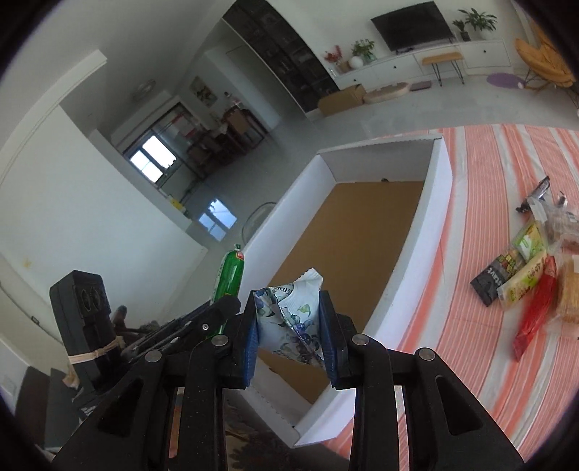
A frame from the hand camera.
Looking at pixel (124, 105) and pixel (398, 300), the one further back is pixel (124, 105).
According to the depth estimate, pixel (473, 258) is 23 cm from the camera.
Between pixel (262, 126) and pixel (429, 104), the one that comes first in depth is pixel (429, 104).
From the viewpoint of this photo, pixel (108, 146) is 245 cm away.
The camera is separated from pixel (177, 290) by 188 cm.
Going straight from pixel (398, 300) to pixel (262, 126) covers 452 cm.
